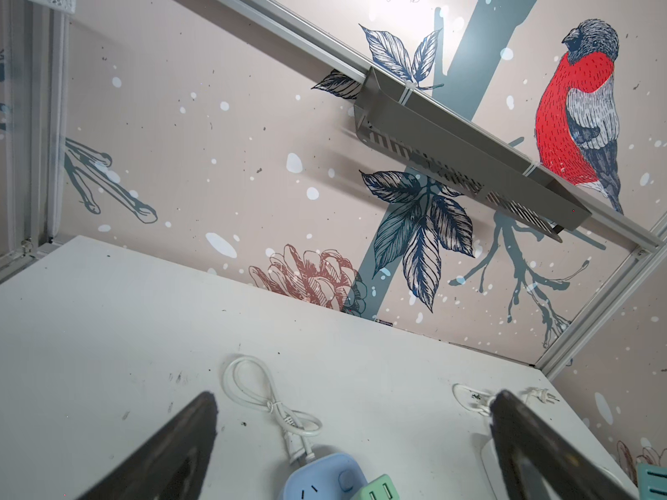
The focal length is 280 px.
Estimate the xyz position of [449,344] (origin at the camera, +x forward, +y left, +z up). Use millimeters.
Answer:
(690, -292, -220)

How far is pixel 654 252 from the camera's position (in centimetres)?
62.2

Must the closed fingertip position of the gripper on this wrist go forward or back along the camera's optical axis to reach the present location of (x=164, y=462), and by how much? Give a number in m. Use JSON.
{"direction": "back", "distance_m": 0.020}

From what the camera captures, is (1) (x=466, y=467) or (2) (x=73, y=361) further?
(1) (x=466, y=467)

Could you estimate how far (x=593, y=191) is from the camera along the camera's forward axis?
58.8 centimetres

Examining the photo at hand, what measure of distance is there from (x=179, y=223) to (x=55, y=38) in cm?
27.3

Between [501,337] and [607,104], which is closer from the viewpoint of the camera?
[607,104]

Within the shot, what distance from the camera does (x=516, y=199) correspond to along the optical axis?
398 millimetres

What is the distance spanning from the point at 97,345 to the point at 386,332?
48.6 centimetres

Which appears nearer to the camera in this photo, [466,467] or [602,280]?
[466,467]

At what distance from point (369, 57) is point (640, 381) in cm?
88.1

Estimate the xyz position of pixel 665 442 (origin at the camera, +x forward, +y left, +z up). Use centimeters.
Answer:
(54.5, -69.2, -37.5)

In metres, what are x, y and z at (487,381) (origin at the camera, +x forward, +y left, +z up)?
(0.625, -0.355, -0.281)

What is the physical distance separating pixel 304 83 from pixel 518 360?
0.884 metres

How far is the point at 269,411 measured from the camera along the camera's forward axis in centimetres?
37.8

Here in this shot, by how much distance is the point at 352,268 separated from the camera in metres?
0.618

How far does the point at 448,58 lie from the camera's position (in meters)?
0.461

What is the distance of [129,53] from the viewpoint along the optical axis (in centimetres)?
41.9

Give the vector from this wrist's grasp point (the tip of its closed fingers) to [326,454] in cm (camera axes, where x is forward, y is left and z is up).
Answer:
(26.7, 1.3, -19.3)

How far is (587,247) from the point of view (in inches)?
25.51

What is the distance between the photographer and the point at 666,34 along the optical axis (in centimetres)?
46.5

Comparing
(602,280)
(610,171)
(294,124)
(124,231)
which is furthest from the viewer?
(602,280)

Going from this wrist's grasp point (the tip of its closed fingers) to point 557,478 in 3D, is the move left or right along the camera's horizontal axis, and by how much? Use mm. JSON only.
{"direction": "right", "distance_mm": 45}

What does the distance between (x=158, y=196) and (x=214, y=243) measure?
0.382ft

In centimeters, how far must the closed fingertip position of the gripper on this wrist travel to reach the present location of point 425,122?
32.7

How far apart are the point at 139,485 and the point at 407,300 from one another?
2.123ft

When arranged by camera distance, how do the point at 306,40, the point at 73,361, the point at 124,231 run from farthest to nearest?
1. the point at 124,231
2. the point at 306,40
3. the point at 73,361
